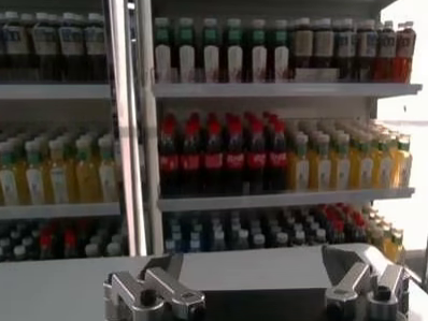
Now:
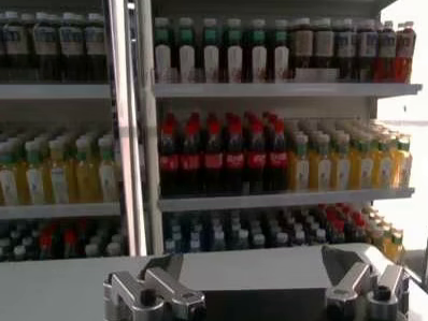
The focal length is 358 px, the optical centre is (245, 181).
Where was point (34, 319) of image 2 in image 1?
out of view
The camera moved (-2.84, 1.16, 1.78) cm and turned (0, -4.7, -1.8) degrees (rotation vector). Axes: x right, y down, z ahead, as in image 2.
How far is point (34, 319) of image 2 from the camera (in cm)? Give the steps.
Same point in image 1: out of view, so can't triangulate
Estimated depth ~ 42.3 cm
